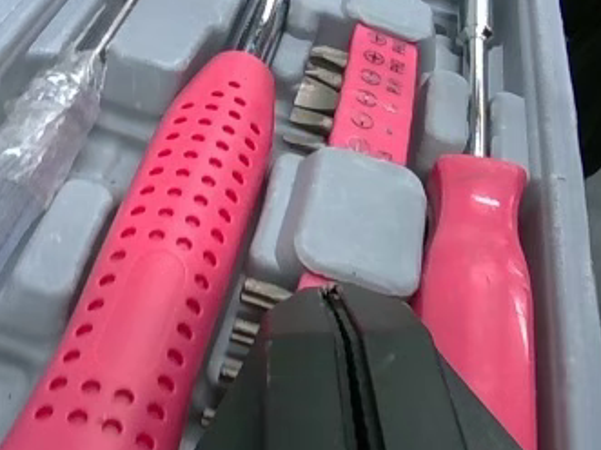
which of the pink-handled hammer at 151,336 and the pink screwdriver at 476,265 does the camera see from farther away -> the pink screwdriver
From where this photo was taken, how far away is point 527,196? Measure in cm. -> 14.9 cm
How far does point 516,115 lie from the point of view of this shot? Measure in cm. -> 16.7 cm
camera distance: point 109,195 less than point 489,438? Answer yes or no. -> no
